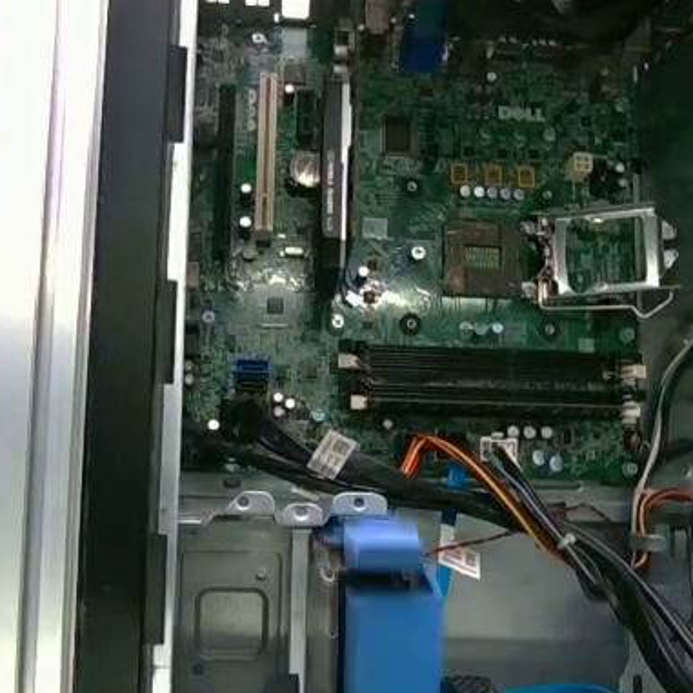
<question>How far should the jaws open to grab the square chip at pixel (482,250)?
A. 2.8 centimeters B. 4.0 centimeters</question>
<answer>B</answer>
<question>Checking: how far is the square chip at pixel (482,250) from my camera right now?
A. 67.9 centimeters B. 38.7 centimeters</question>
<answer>B</answer>
